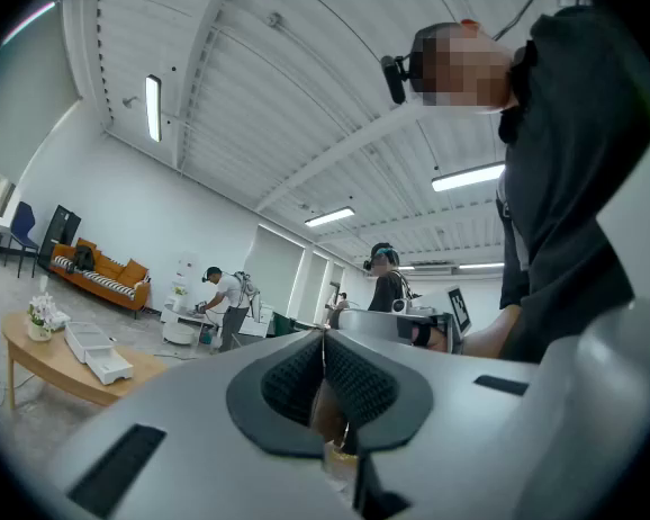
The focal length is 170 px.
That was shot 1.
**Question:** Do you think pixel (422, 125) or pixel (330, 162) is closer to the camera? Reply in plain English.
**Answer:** It's pixel (422, 125).

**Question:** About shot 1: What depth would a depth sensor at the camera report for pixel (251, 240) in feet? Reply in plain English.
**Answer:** The camera is 12.4 feet from pixel (251, 240).

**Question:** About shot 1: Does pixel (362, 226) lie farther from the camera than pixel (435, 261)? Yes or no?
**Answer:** No

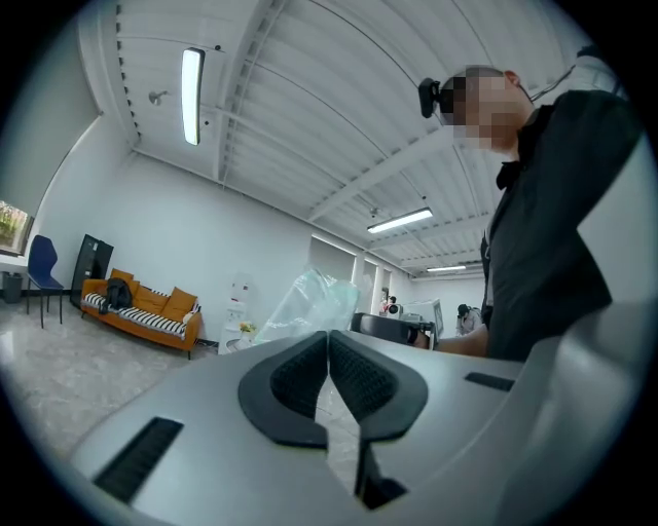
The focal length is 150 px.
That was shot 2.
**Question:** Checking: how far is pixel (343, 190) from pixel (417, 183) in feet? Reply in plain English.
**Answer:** Straight line: 3.8 feet.

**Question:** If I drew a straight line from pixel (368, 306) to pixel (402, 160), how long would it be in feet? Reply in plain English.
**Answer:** About 13.3 feet apart.

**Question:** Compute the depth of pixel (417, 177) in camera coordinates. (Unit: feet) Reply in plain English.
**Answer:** Roughly 6.0 feet from the viewpoint.

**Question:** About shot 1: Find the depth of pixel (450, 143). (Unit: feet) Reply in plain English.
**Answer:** The depth is 4.6 feet.

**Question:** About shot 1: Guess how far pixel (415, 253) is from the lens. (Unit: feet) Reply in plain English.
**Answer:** Close to 14.9 feet.

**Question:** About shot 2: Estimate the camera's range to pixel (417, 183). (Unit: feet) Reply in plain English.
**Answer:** It's 6.3 feet away.

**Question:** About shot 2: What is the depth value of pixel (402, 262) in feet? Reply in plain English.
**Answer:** It's 16.6 feet away.

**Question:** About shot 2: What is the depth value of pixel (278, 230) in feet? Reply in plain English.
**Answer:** The camera is 9.9 feet from pixel (278, 230).

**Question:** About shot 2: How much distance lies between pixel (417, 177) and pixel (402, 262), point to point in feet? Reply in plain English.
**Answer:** Around 12.3 feet.

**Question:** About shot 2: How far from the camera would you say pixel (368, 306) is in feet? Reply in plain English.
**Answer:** 15.0 feet or so.

